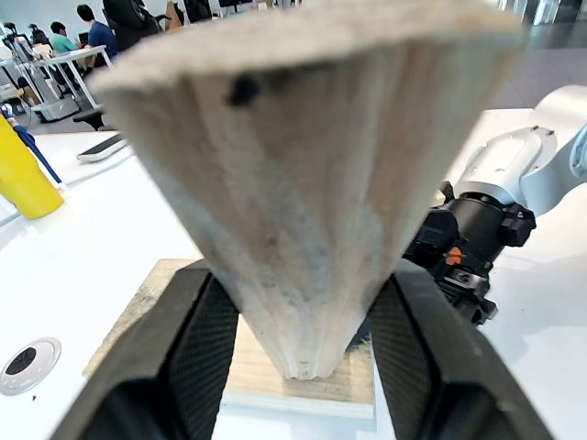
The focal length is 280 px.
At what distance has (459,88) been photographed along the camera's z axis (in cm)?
3.8

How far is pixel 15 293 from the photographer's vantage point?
0.29 meters

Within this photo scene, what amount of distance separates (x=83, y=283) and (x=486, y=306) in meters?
0.36

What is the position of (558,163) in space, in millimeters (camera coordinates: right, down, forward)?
(179, -52, 190)

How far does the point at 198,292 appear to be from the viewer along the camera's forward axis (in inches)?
2.59

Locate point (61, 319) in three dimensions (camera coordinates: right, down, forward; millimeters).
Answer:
(-224, 76, 262)

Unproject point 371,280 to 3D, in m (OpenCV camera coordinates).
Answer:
(0.018, 0.011, 0.070)

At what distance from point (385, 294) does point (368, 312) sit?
0.02 meters

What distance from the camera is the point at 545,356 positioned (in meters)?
0.20

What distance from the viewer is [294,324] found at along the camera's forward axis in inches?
3.28

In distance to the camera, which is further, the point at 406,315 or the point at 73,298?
the point at 73,298

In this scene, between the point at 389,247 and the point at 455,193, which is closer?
the point at 389,247

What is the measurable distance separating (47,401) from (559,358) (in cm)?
38.3

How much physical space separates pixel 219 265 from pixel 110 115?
1.39 inches

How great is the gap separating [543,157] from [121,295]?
371mm

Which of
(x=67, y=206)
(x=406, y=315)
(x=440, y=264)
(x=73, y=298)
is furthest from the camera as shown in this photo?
(x=67, y=206)

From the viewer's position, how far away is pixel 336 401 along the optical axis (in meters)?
0.16

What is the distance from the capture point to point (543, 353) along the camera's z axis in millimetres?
204

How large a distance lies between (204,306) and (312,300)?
0.086ft

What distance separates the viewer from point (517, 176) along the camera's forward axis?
0.637 feet

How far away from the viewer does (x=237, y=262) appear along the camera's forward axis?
62 mm

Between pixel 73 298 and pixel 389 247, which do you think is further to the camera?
pixel 73 298

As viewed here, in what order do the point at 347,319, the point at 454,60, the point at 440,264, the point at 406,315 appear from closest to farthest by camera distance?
the point at 454,60
the point at 406,315
the point at 347,319
the point at 440,264
